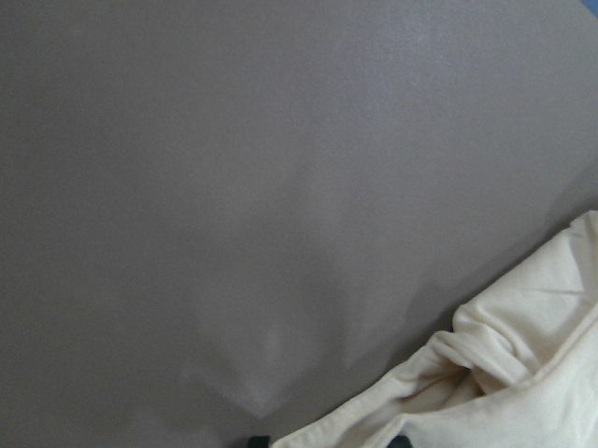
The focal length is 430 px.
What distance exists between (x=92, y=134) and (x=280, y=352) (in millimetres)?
93

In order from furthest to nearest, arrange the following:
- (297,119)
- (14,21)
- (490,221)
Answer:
1. (490,221)
2. (297,119)
3. (14,21)

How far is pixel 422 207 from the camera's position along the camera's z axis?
0.17 metres

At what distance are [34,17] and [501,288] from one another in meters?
0.19

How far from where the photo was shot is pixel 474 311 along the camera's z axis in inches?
6.87

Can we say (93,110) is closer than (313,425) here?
Yes

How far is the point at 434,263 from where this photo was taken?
175mm

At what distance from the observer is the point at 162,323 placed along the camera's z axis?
0.14m

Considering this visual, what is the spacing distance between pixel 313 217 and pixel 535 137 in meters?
0.11

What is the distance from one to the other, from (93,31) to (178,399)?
0.12m

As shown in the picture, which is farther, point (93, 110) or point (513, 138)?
point (513, 138)

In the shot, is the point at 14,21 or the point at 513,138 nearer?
the point at 14,21

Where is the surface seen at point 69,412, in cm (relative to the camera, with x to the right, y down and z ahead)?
(-6.9, 5.5, 12.9)

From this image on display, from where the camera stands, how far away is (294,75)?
14.9 centimetres

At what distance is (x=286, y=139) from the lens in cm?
14.9

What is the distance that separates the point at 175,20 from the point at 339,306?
11.1cm

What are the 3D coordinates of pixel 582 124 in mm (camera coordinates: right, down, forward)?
(131, -47, 200)

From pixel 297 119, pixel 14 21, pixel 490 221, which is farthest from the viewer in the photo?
pixel 490 221

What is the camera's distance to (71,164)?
0.413 ft

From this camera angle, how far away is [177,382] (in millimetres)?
140

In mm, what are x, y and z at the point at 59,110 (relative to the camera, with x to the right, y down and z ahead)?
(-69, -33, 124)

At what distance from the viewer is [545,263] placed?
0.617 feet

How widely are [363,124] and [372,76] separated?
0.02 metres
